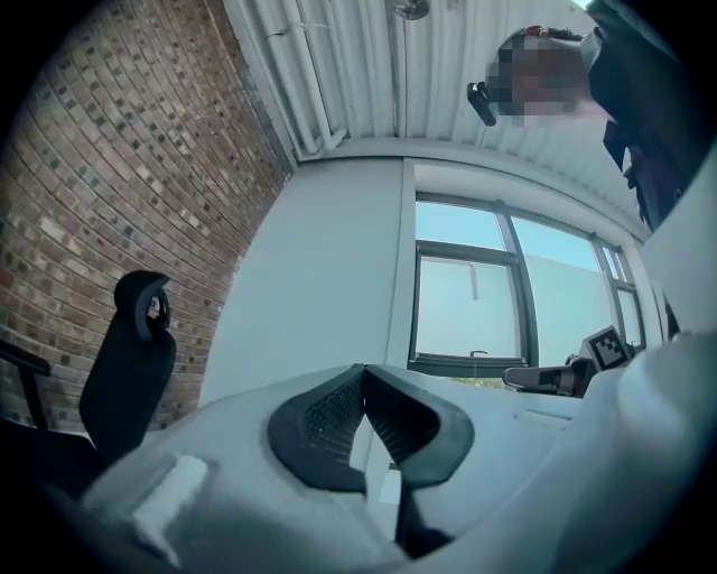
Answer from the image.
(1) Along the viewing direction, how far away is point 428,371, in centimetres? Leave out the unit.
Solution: 88.5
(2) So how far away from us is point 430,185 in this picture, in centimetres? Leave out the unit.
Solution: 138.6
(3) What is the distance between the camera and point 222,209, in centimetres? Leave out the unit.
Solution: 78.9
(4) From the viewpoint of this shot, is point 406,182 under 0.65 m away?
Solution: No.
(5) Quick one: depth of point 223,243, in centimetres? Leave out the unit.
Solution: 84.7
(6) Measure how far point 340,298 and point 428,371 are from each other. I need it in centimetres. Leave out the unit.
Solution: 67.1
